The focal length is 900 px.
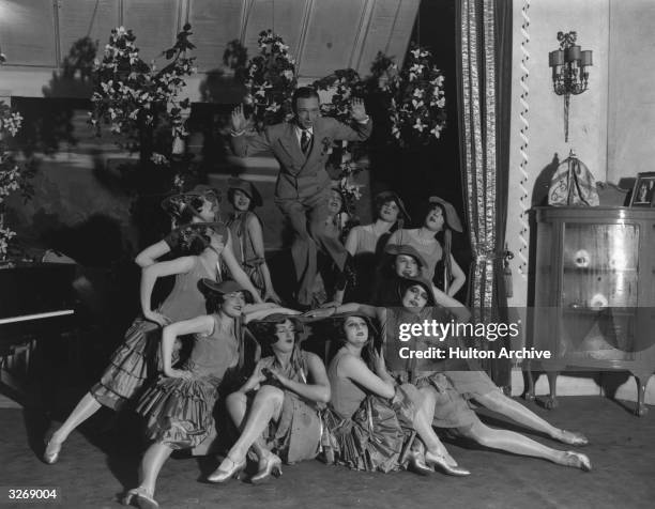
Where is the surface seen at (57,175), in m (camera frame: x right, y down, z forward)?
(-2.40, -0.70, 7.99)

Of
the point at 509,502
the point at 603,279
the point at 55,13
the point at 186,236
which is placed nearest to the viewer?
the point at 509,502

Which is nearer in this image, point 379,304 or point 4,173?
point 379,304

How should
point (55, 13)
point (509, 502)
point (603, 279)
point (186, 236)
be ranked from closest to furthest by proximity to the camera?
1. point (509, 502)
2. point (186, 236)
3. point (603, 279)
4. point (55, 13)

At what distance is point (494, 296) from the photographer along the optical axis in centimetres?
619

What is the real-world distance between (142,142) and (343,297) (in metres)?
2.32

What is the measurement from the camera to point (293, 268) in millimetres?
6168

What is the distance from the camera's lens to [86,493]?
4.25 m

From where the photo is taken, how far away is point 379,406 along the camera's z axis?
471 cm

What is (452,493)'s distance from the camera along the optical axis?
4301mm

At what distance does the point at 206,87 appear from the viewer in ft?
26.0

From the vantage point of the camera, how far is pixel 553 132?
6547 mm

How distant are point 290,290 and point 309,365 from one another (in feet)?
6.18

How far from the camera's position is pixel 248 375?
5039mm

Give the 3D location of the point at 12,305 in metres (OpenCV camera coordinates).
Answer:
(-2.12, 0.34, 6.04)

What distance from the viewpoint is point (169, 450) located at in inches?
171

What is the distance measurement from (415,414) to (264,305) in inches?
43.1

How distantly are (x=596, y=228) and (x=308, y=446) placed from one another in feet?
9.09

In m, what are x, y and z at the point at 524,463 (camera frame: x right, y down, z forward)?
(1.05, 1.11, 4.76)

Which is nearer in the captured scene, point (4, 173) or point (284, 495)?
point (284, 495)

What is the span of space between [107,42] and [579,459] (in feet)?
17.9

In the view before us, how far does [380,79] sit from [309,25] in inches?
54.6

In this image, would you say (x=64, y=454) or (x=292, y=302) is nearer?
(x=64, y=454)
